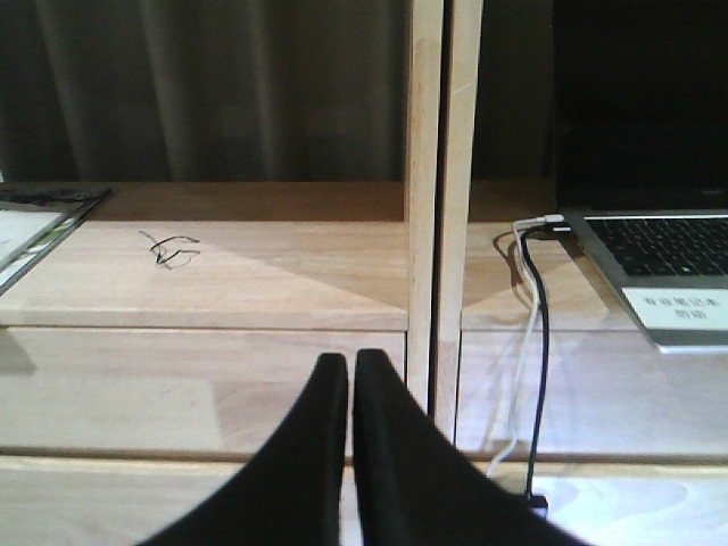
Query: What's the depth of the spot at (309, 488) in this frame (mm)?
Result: 70
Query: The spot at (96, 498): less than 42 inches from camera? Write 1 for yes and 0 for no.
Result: 1
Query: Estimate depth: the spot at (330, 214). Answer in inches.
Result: 24.5
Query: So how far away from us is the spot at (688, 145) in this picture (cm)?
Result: 57.7
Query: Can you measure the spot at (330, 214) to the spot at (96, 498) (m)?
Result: 0.371
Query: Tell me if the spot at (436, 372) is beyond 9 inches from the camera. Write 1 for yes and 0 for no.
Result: 1
